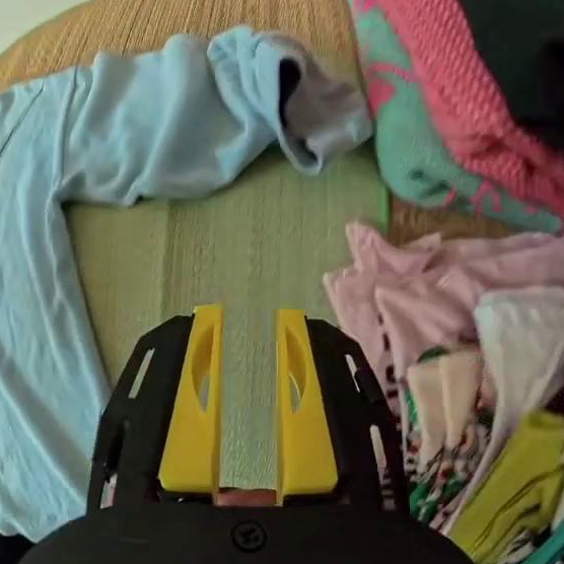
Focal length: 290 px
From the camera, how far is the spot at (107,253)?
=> approx. 26.0 centimeters
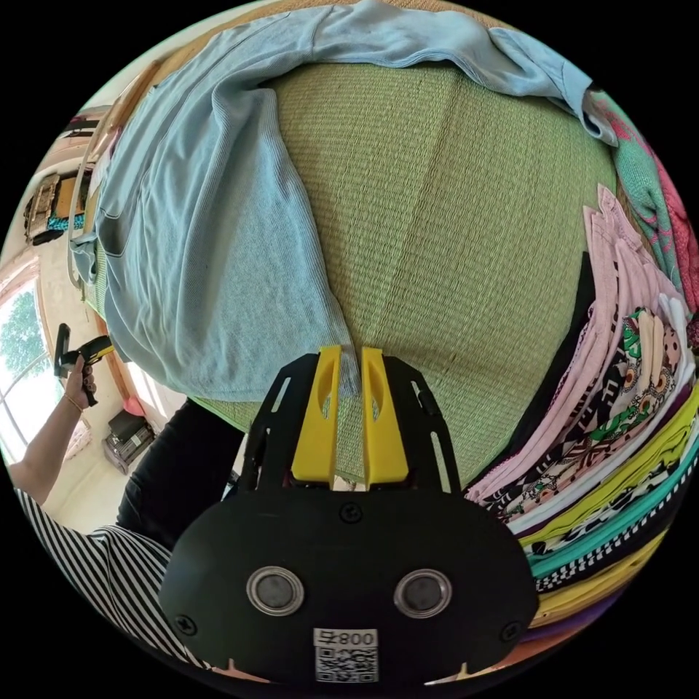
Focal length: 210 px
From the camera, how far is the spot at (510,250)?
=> approx. 12.0 centimeters
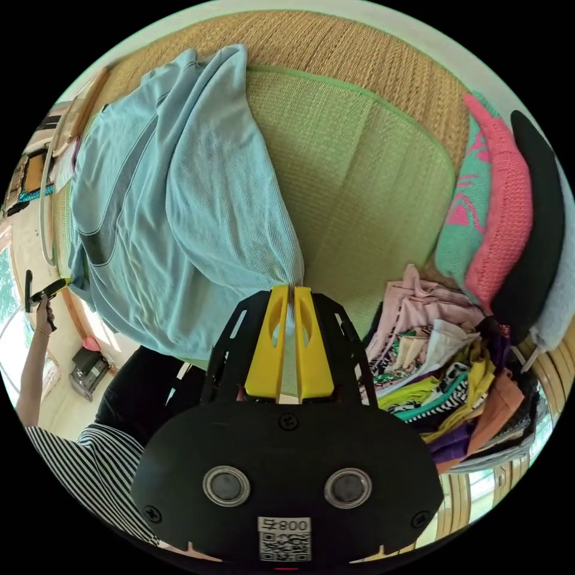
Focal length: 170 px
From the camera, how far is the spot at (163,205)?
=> approx. 22.5 centimeters
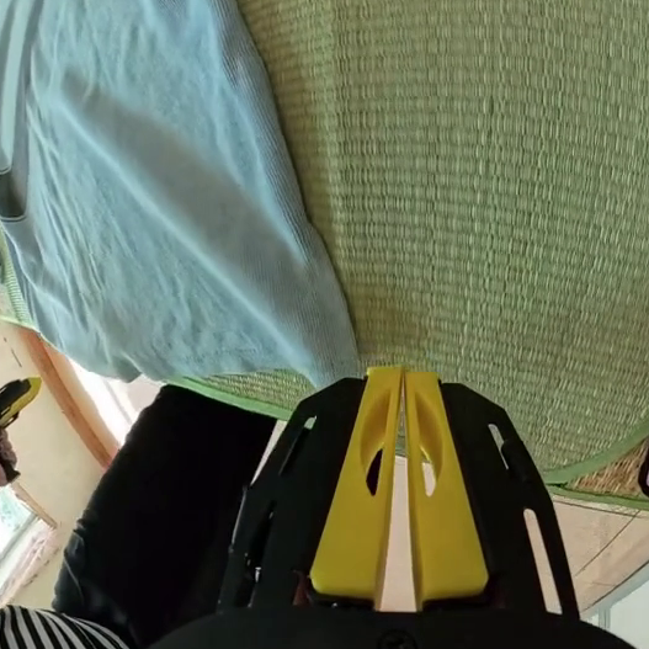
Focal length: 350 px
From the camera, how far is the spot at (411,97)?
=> approx. 14.5 centimeters
